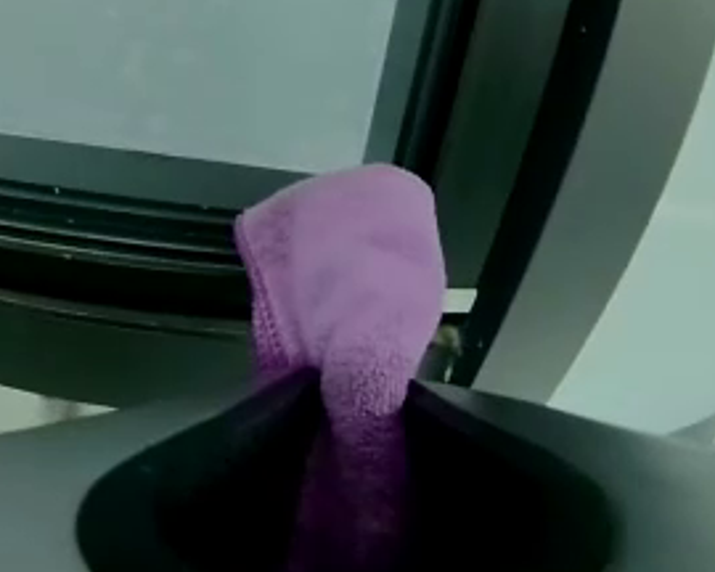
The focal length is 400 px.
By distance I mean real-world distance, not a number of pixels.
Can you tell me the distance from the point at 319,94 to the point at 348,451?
0.527 ft

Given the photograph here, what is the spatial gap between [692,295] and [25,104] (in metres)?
0.601

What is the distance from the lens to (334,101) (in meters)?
0.189

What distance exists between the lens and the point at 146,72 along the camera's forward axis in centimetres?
16.5

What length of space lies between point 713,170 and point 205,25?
0.415m

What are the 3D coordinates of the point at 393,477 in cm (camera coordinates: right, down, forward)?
(1.0, 5.6, 11.5)

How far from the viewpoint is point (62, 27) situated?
14.3 cm

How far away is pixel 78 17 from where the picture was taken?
14.2cm

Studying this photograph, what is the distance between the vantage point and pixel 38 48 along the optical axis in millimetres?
147

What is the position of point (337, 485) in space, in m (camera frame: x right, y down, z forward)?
(-0.006, 0.059, 0.117)

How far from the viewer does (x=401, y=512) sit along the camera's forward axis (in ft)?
0.382

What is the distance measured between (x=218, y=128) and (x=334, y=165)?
65mm

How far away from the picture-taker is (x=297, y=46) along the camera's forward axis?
6.67 inches

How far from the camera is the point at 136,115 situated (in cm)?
17.7

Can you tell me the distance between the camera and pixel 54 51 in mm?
150

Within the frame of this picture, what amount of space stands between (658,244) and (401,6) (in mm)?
318

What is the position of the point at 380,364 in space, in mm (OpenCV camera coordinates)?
(6, 21, 111)
